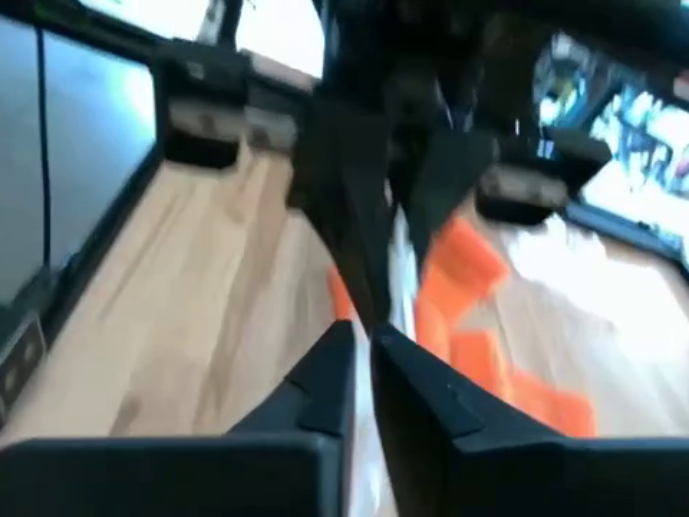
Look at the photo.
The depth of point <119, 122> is 1655 mm.
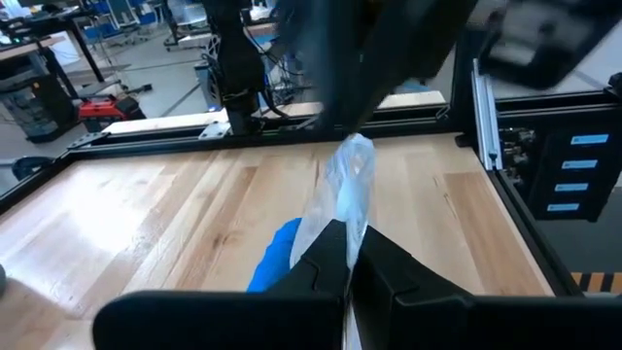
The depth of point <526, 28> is 128 mm.
